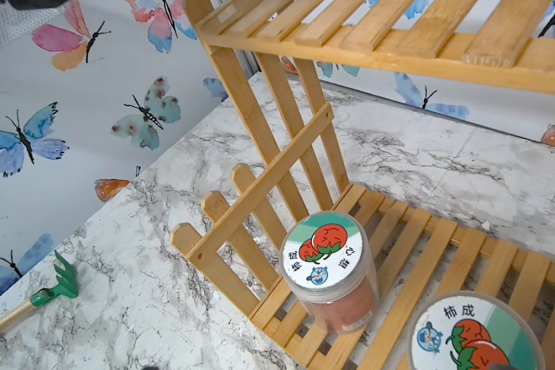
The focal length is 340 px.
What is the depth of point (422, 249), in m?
0.38
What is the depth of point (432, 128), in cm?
51.8
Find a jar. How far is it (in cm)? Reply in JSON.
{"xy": [326, 266], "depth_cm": 29.5}
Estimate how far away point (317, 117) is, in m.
0.36
